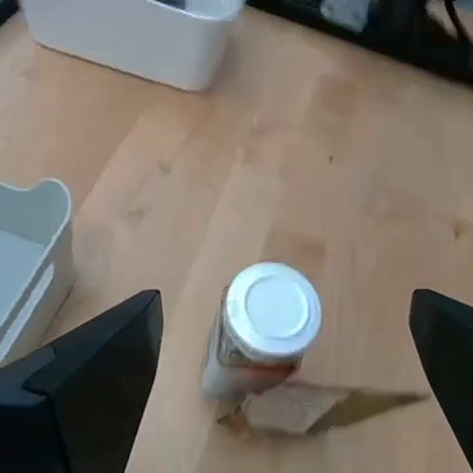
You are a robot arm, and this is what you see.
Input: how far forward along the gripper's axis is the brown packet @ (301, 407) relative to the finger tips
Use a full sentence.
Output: The forward distance from the fingertips along the gripper's pointing direction to the brown packet @ (301, 407) is 0.06 metres.
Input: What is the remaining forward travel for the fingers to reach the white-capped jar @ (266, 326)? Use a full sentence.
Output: Ignoring sideways offset, the white-capped jar @ (266, 326) is ahead of the fingertips along the gripper's pointing direction by 0.07 metres.
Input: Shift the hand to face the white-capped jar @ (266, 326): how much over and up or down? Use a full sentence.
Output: In the plane perpendicular to the gripper's axis, the tool must move to align with the white-capped jar @ (266, 326) by 0.00 metres to the left and 0.04 metres down.
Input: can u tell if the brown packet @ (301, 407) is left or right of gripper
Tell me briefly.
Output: The brown packet @ (301, 407) lies to the gripper's right.
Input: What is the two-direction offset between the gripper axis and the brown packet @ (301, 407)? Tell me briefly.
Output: Go 0.02 metres to the right and 0.08 metres down.
